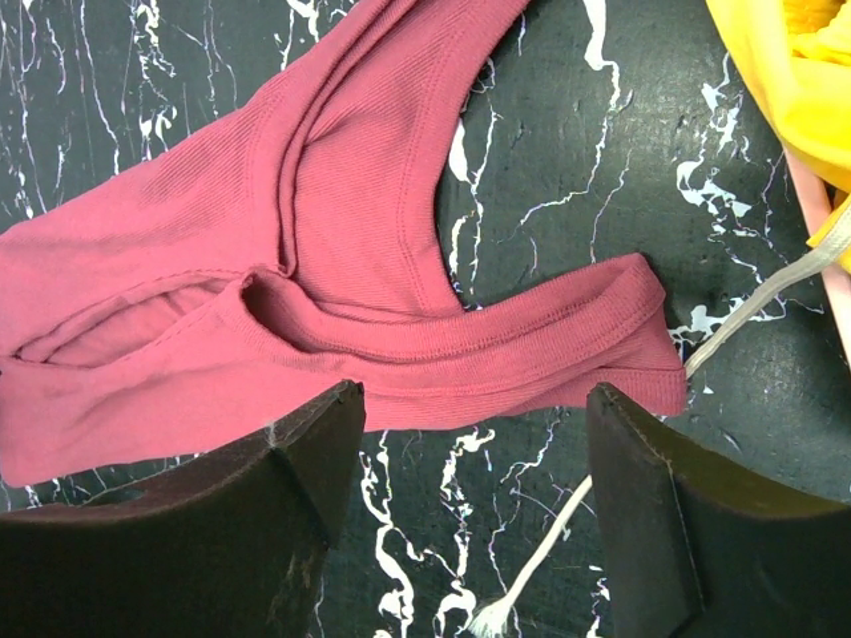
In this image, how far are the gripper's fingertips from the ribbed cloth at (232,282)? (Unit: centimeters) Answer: 19.3 centimetres
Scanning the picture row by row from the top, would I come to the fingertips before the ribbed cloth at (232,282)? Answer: no
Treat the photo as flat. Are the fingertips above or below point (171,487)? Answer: above
